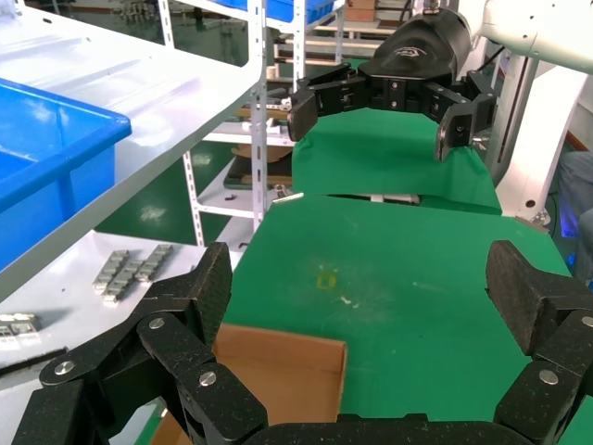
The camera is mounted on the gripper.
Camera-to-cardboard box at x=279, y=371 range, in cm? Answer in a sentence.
I'd say 53.8cm.
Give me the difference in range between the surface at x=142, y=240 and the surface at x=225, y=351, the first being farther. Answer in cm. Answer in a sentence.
I'd say 44.1cm.
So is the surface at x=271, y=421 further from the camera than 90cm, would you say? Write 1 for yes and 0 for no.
0
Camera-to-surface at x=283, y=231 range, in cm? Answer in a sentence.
That's 82.0cm.
